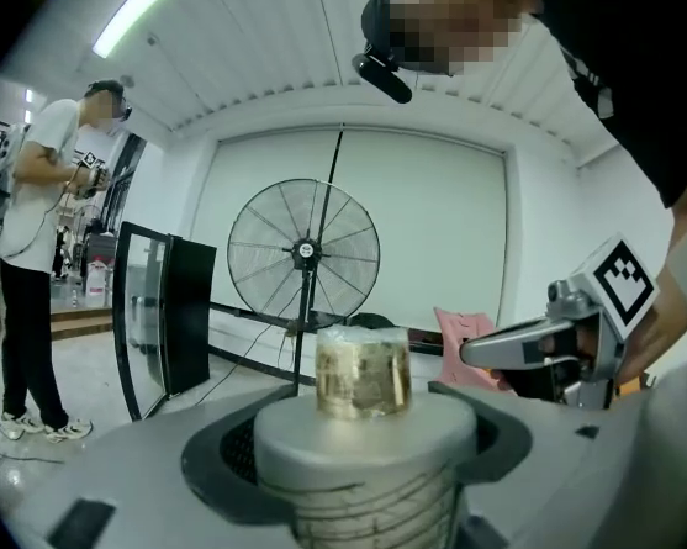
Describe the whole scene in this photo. A wide-angle view shows an indoor room with white walls, a ribbed ceiling and a large fan in the background. Close to the camera, a shiny gold-coloured cylindrical object sits in front of a grey rounded surface. One person in a cap leans in from the right holding a device with a black-and-white square marker, while another stands on the left holding a similar device.
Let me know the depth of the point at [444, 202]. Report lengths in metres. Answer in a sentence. It's 1.64 meters away.
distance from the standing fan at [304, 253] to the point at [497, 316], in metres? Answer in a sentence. I get 1.85 meters.
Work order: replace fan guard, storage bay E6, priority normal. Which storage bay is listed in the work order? The work order lists storage bay E6.
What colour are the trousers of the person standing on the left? The trousers are black.
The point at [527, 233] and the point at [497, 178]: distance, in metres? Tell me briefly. About 0.73 meters.
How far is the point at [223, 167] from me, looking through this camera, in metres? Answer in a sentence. It's 2.28 meters away.
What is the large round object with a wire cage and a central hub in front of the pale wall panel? A fan
